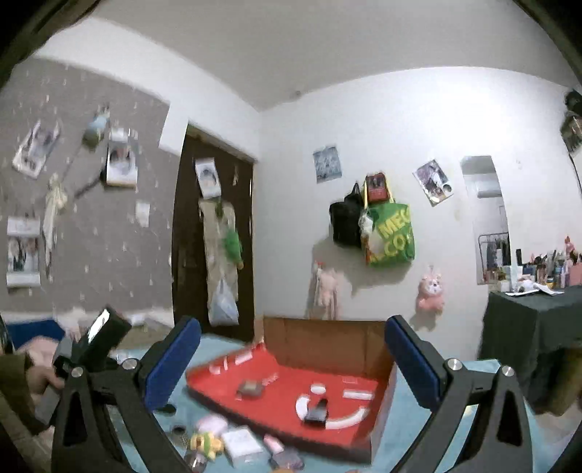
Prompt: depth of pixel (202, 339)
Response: Approximately 0.74 m

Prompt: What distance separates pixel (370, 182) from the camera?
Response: Approximately 1.44 m

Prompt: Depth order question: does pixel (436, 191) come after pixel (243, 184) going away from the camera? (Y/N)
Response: N

